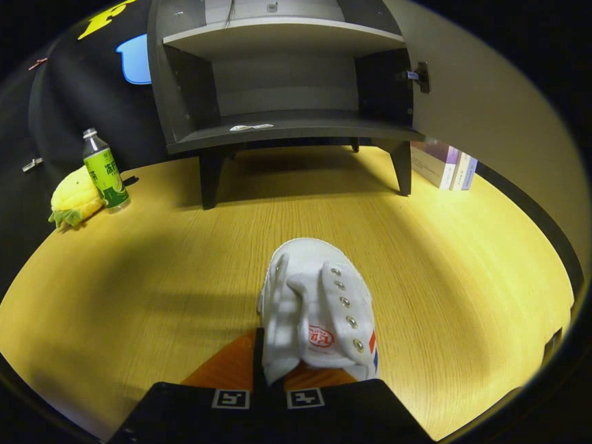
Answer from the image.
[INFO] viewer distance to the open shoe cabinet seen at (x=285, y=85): 0.436 m
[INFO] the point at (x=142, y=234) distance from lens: 0.285 m
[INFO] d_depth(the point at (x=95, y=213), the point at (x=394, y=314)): 0.201 m
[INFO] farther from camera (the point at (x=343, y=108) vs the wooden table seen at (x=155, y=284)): The point at (x=343, y=108)
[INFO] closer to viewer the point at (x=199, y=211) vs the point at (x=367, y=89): The point at (x=199, y=211)
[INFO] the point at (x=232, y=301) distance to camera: 0.187 m
